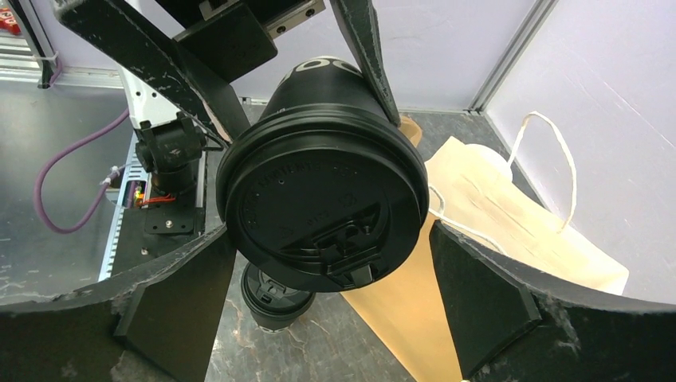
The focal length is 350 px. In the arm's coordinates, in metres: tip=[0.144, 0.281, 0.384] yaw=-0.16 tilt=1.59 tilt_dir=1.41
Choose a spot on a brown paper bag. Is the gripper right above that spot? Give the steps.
Brown paper bag: at (398, 304)
Where the gripper would land: (332, 230)
Offset right in the image ≈ 0.154 m
Offset up in the image ≈ 0.100 m (as if seen from straight overhead; perspective puts the point's pixel below the landing spot)
Image right, in the arm's axes = (cos(yaw), sin(yaw)) = (cos(-0.16), sin(-0.16)) = (0.987, -0.159)
Image up, in the arm's axes = (-sin(yaw), cos(yaw)) = (0.159, 0.987)
Move = offset right × image right + offset up × image up = 0.154 × (0.987, -0.159) + 0.100 × (0.159, 0.987) = (0.168, 0.074) m
New position = tip + move = (0.144, 0.281) + (0.168, 0.074) = (0.312, 0.355) m
Length of the move = √(0.168² + 0.074²) = 0.184 m
Lined up (within 0.02 m)? 0.184 ≥ 0.02, so no
